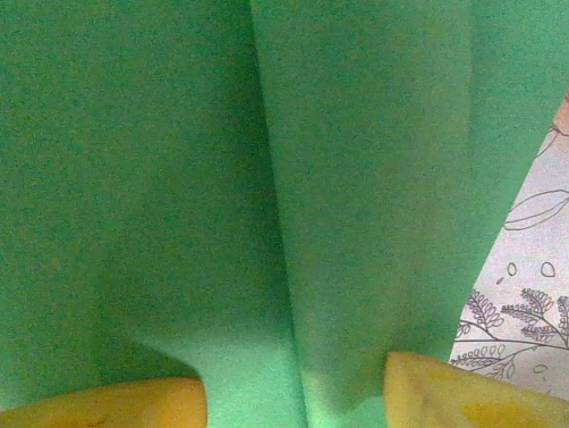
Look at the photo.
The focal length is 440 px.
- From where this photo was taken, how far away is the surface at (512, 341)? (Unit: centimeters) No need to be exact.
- 12 cm.
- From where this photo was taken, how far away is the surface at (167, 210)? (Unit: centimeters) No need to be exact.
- 7 cm.
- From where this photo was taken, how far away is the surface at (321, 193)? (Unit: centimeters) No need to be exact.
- 8 cm.
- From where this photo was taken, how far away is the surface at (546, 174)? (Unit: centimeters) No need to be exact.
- 10 cm.
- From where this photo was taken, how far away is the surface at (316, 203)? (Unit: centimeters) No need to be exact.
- 8 cm.
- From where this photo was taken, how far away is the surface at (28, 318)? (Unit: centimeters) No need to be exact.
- 7 cm.
